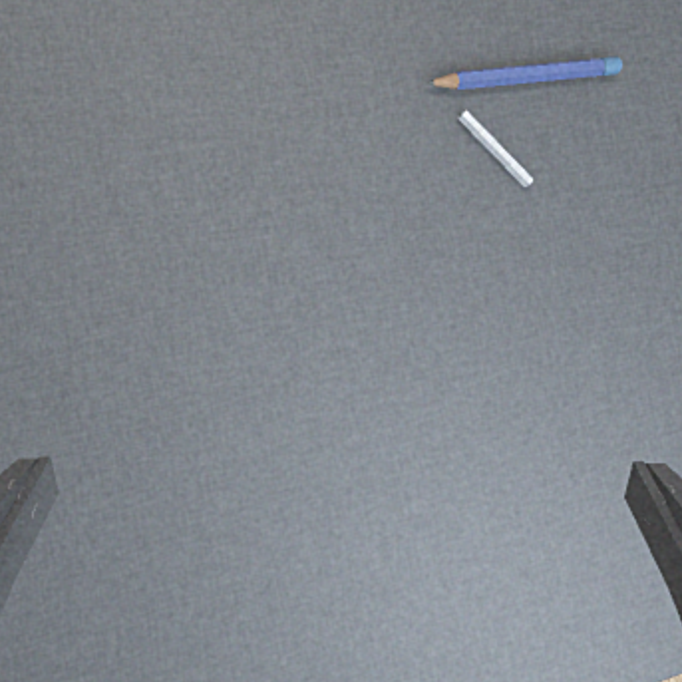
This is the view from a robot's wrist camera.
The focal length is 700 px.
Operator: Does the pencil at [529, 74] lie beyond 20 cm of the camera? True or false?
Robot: true
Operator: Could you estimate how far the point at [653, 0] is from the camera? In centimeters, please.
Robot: Estimated at 38.8 cm.
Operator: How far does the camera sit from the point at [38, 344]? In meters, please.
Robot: Looks like 0.316 m.
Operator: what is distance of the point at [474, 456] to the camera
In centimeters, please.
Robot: Looks like 36.7 cm.
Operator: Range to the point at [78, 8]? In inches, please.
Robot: Close to 12.4 in.
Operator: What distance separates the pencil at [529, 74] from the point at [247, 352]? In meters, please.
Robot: They're about 0.210 m apart.
